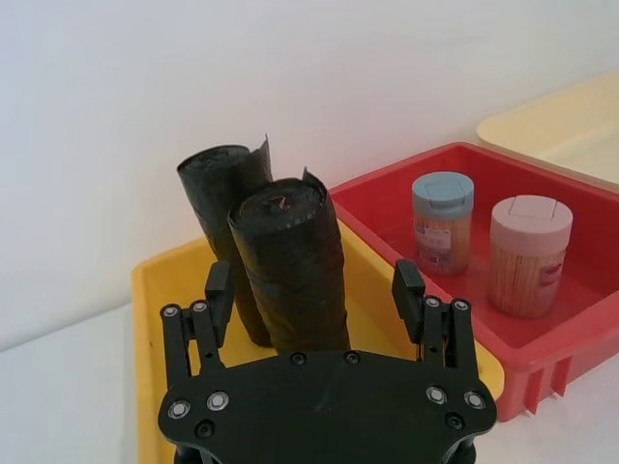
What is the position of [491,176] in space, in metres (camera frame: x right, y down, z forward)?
(0.181, -0.060, 0.379)

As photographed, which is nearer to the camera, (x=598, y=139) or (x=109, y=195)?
(x=109, y=195)

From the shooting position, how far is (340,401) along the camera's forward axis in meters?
0.098

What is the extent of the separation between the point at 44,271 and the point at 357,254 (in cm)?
30.0

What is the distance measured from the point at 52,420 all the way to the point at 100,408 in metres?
0.037

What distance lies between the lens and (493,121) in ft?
1.430

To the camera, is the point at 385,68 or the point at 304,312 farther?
the point at 385,68

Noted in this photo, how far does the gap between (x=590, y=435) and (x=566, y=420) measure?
12 mm

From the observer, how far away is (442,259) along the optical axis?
334mm

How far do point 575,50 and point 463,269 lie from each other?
0.383 metres

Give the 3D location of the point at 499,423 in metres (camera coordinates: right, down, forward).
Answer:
(0.116, 0.115, 0.232)

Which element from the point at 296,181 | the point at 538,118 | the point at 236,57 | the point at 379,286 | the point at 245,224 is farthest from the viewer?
the point at 538,118

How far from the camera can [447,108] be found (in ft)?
1.509

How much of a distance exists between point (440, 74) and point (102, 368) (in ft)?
1.514

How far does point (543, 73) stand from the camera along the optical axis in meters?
0.497

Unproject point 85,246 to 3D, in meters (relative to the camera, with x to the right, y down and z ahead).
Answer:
(-0.217, 0.009, 0.367)

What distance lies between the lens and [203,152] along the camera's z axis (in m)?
0.256

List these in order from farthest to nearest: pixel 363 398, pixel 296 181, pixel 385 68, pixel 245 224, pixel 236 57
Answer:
pixel 385 68 > pixel 236 57 > pixel 296 181 > pixel 245 224 > pixel 363 398

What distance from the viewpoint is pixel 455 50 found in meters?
0.429

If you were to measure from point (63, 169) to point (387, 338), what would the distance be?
0.310m

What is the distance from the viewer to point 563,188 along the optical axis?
0.312 m

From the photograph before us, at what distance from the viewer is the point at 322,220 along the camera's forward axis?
16.6 cm

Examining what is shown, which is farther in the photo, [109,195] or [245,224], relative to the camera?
[109,195]
